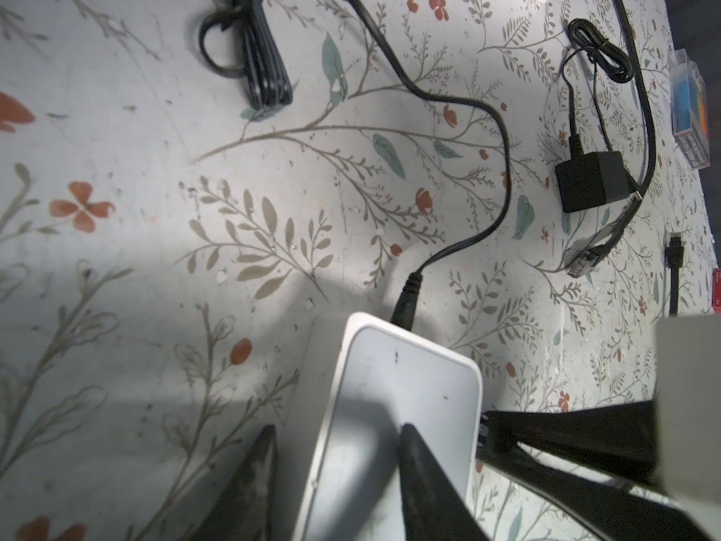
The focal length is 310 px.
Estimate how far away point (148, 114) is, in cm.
9.0
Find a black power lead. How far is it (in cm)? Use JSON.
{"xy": [405, 307], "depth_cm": 11.9}
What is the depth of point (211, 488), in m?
0.09
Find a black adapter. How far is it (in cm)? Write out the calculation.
Pixel: (596, 182)
Endpoints: (556, 177), (623, 163)
Apparent span = sqrt((623 - 556)^2 + (177 - 163)^2) = 68 px
Physical span ≈ 4.8 cm
Depth = focal length * physical span / apparent span = 310 * 4.8 / 68 = 21.9 cm
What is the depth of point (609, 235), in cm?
26.7
